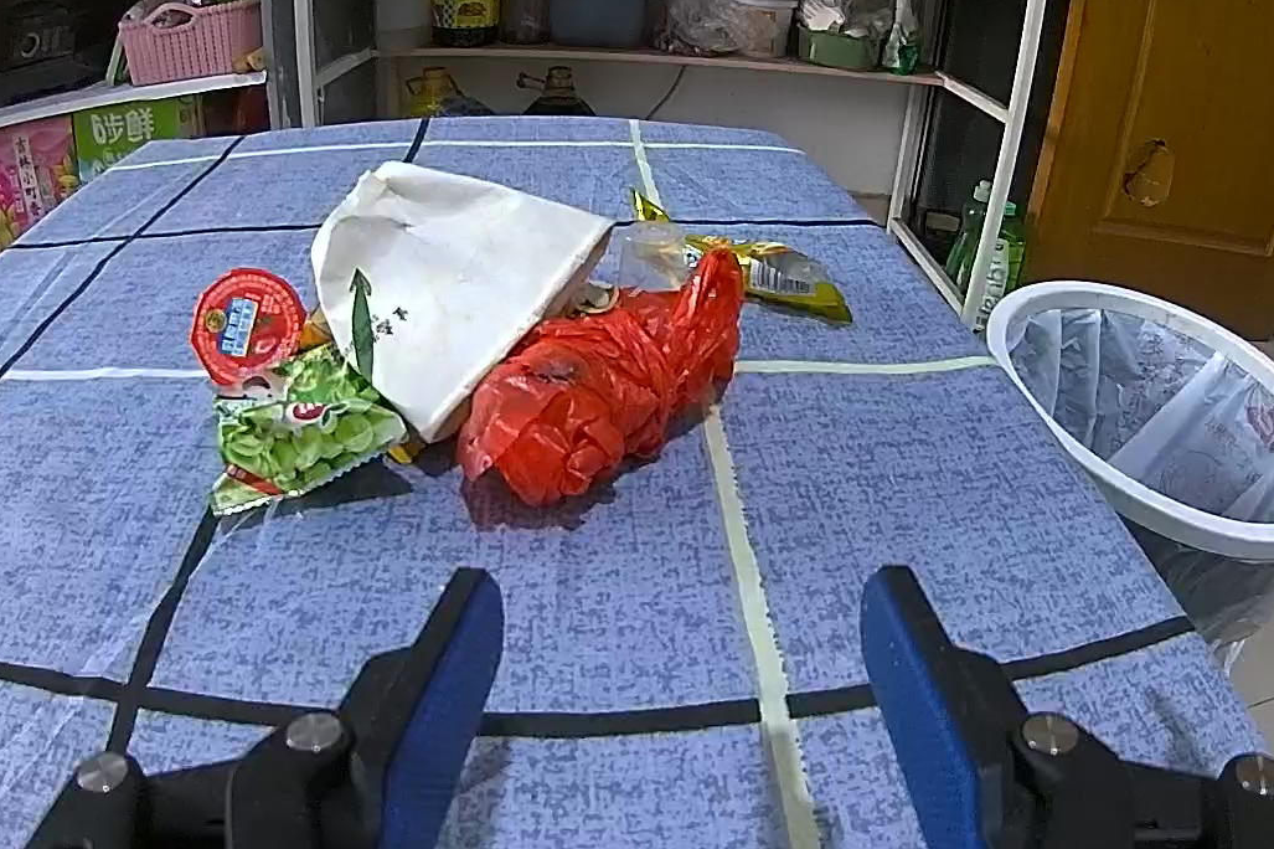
### What width must the gripper clear to close on the red plastic bag @ column 596, row 389? Tell me briefly.
Probably around 5.0 centimeters.

### The red plastic bag @ column 596, row 389 and the white paper bag @ column 464, row 261: distance? Tell me briefly.
approx 6.5 centimeters

